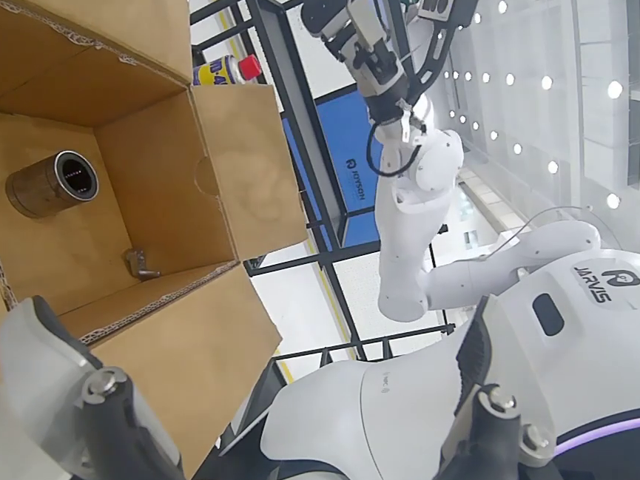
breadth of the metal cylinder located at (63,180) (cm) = 4.8
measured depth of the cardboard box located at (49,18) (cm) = 24.1
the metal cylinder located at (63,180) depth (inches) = 12.8
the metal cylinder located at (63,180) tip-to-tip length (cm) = 8.6
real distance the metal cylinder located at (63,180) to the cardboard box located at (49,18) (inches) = 5.3
